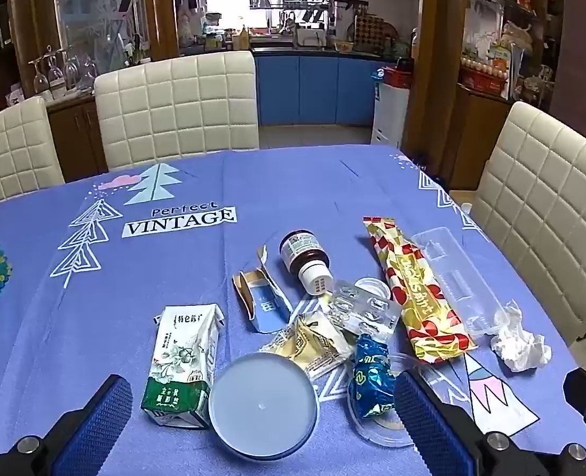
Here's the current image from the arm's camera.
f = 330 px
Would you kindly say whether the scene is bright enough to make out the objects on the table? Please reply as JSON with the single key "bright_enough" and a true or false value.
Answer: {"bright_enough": true}
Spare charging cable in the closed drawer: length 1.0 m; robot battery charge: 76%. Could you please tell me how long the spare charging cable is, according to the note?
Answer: It is 1.0 m long.
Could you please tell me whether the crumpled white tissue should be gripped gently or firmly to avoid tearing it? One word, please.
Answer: Gently
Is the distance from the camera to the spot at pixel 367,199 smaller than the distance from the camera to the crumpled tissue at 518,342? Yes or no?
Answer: No
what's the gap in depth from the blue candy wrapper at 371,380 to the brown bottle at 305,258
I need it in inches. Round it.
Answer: Just about 4 inches.
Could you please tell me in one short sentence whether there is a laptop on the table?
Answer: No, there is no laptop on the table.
